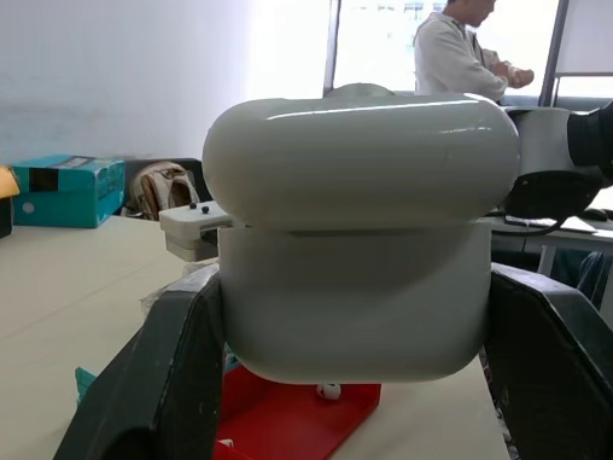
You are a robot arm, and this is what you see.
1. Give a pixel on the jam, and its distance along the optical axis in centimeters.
not in the image
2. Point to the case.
x=360, y=258
